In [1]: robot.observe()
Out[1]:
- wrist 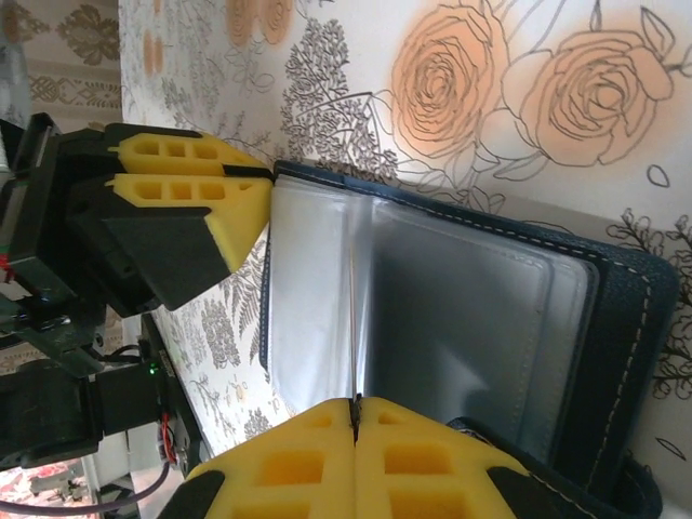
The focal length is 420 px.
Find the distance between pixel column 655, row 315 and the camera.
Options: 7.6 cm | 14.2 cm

7.6 cm

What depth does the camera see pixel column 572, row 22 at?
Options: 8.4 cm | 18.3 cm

8.4 cm

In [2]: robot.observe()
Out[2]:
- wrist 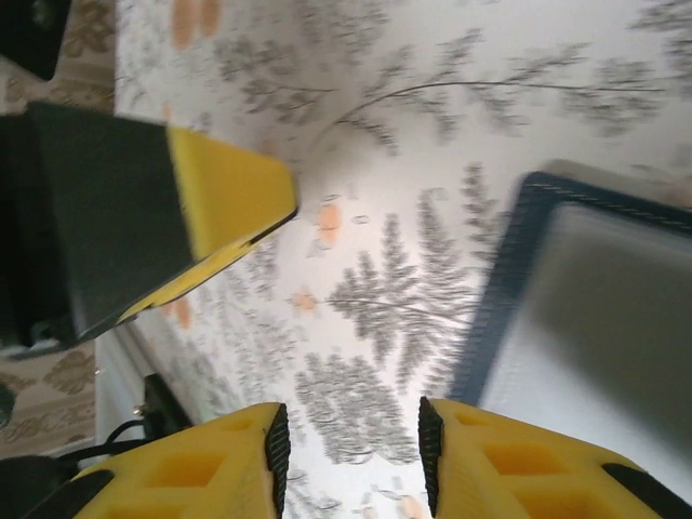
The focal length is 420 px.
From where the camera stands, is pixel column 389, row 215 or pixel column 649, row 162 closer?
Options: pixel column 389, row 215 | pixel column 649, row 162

pixel column 649, row 162

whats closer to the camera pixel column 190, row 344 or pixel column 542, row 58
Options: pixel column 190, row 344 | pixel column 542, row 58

pixel column 542, row 58

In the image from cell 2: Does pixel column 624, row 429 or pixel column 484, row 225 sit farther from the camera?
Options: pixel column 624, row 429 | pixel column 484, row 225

pixel column 484, row 225

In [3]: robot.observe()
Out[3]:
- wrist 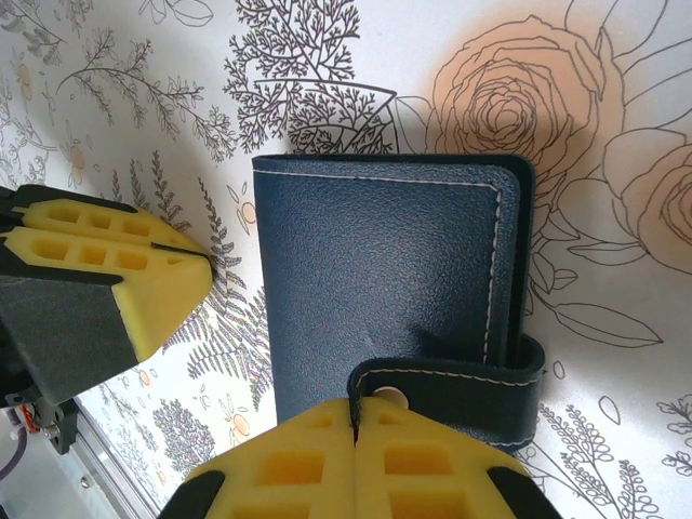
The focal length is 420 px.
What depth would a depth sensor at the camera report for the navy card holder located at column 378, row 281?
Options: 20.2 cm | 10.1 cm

10.1 cm

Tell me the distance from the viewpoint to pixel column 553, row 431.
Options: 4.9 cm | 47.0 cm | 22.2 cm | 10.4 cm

10.4 cm

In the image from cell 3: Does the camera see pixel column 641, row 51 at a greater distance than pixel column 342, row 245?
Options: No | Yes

No

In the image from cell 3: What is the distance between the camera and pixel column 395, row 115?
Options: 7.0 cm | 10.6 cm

10.6 cm

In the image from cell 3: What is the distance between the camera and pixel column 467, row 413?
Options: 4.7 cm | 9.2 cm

9.2 cm

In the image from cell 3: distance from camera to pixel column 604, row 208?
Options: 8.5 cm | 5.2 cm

8.5 cm

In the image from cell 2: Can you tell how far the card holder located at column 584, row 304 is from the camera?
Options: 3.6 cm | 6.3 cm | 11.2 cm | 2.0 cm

11.2 cm

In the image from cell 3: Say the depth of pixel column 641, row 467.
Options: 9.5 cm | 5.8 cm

9.5 cm

